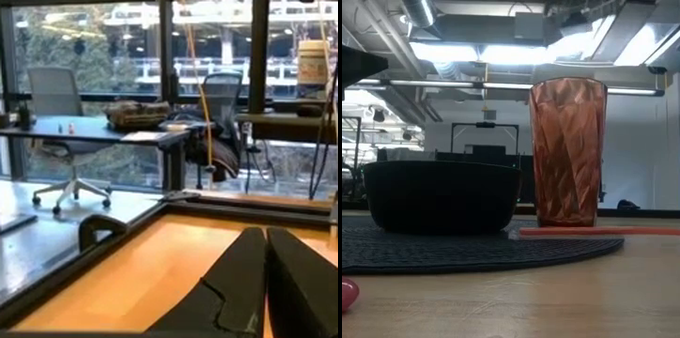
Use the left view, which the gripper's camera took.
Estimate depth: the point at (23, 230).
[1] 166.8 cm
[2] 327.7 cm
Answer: [2]
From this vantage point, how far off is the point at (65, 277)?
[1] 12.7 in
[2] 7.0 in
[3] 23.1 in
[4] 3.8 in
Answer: [3]
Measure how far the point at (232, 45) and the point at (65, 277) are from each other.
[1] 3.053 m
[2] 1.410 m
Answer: [1]
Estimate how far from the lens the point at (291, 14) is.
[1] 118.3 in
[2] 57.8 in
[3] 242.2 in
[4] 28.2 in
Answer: [1]
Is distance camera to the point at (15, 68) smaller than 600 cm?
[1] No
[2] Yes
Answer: [2]
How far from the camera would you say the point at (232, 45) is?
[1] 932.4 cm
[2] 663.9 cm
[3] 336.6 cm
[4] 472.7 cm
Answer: [3]
